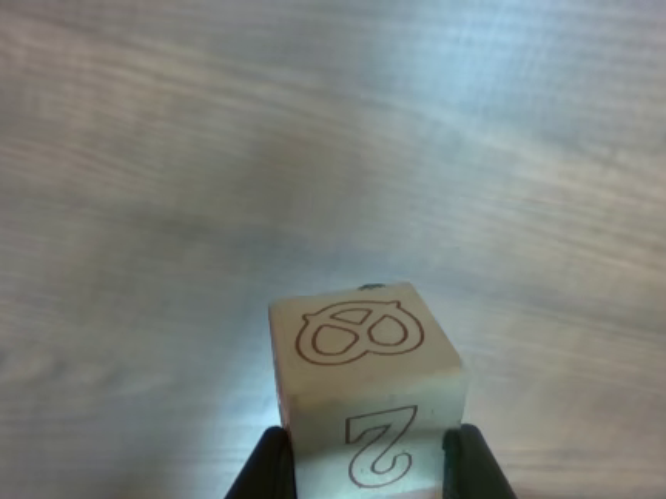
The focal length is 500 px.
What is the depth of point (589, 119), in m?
0.228
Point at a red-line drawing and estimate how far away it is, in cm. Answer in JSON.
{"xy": [383, 425], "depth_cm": 8.3}
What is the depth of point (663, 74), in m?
0.222
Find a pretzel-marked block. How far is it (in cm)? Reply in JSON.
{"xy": [369, 375], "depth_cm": 8.2}
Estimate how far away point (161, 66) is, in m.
0.218
